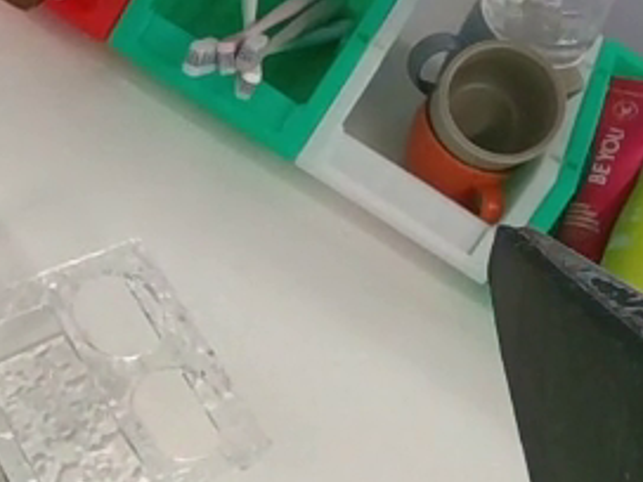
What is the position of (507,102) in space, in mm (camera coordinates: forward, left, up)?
(556, -99, 76)

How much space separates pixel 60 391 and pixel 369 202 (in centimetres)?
19.3

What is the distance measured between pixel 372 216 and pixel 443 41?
10.8cm

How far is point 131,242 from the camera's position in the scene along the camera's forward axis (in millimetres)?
513

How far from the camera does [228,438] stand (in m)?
0.479

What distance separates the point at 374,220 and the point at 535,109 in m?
0.109

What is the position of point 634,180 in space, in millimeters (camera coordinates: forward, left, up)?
(602, -178, 36)

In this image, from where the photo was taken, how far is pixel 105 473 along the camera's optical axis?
446mm

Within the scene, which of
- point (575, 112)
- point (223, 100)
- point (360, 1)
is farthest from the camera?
point (360, 1)

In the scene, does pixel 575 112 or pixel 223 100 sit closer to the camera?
pixel 223 100

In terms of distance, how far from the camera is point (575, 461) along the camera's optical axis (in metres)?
0.120

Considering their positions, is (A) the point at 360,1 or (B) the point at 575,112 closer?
(B) the point at 575,112

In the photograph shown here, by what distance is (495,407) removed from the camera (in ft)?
1.810

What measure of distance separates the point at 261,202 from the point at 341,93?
7.5 cm

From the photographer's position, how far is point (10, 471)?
0.429 metres

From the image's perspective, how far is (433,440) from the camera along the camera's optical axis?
0.526 m

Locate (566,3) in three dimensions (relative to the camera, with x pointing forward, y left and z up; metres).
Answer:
(0.552, -0.131, 0.129)

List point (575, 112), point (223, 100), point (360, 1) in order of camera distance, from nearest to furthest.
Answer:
point (223, 100)
point (575, 112)
point (360, 1)

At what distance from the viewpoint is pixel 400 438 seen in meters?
0.518

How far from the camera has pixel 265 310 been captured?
0.525 m

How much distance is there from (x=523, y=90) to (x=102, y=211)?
0.763 ft

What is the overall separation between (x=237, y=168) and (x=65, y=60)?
0.379 feet
